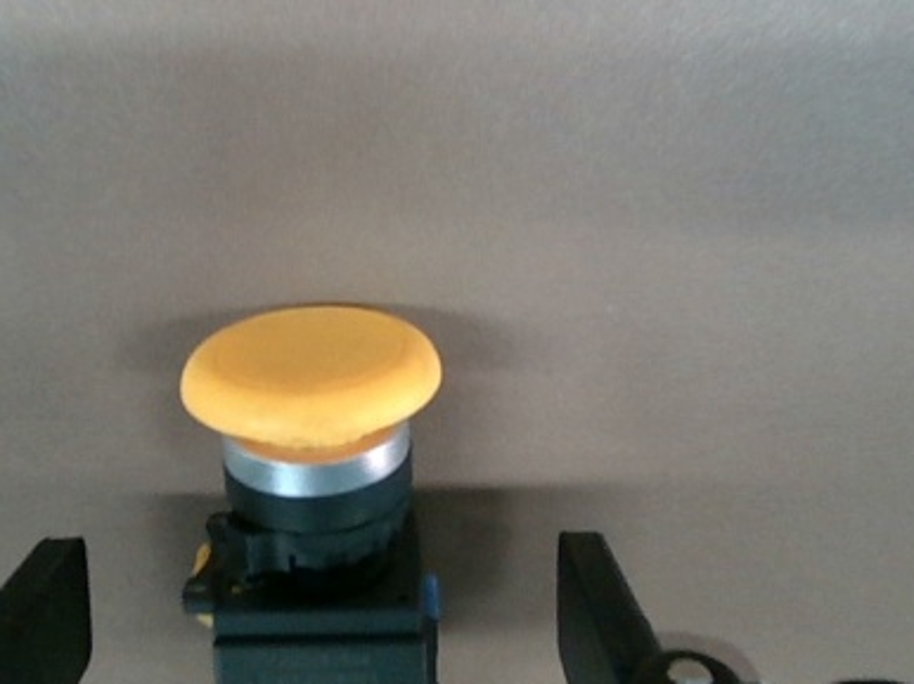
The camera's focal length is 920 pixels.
### What's the z-distance of the yellow-capped button from the camera? (Unit: m) Digits only.
0.137

### How wide does the hand have to open to take the yellow-capped button? (Unit: m) Digits only.
0.039

